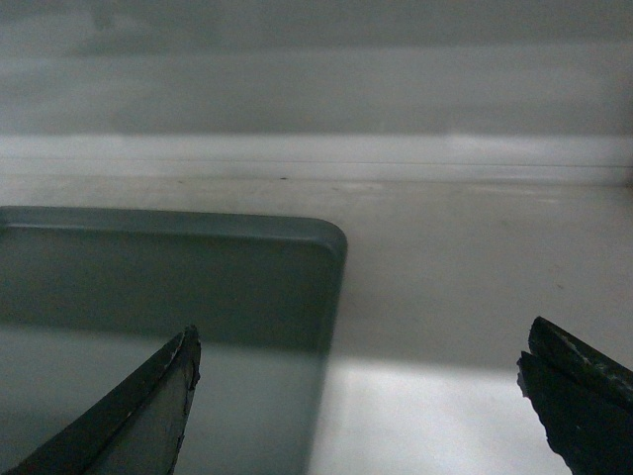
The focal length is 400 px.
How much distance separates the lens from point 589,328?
0.234m

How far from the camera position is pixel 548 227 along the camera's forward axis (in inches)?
12.24

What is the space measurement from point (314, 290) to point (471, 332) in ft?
0.333

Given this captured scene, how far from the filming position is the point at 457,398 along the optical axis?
0.667ft

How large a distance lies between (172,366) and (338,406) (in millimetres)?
141

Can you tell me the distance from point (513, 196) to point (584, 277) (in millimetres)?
104

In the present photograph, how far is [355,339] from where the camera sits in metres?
0.237

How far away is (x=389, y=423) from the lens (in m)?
0.195

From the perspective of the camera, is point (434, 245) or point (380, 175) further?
point (380, 175)

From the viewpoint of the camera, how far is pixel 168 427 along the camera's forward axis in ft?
0.268

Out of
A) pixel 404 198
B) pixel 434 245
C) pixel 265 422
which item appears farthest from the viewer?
pixel 404 198

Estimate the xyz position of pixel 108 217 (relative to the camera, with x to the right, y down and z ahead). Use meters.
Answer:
(-0.190, -0.025, 0.346)

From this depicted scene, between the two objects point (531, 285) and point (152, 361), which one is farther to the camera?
point (531, 285)

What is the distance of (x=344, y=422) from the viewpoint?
7.76 inches

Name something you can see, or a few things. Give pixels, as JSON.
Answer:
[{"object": "tray", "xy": [149, 278]}]

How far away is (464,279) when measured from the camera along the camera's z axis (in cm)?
27.2

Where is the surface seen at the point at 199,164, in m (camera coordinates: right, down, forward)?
(-0.128, -0.082, 0.404)

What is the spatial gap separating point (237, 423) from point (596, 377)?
6.52 inches
